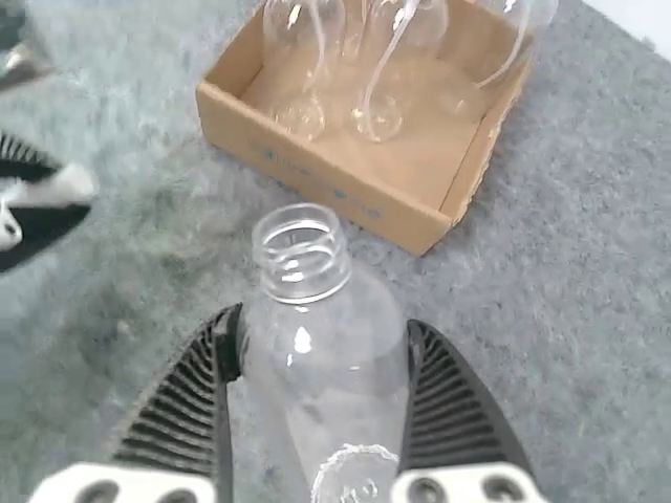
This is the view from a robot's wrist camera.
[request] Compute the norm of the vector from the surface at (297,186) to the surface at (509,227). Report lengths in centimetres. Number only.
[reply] 13.5
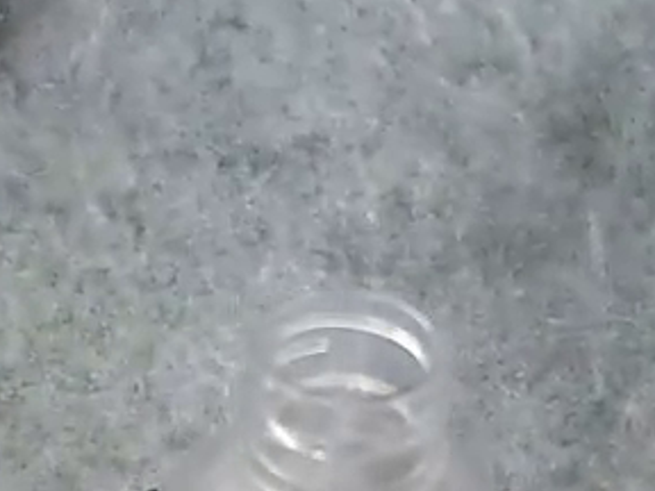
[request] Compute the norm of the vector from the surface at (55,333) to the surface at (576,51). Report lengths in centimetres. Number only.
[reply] 11.6
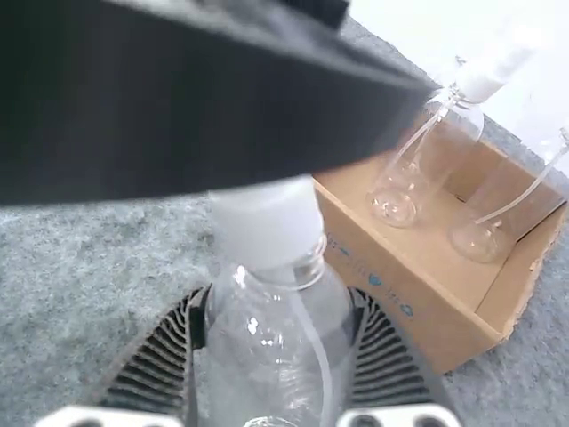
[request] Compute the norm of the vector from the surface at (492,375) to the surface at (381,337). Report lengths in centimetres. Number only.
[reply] 16.0
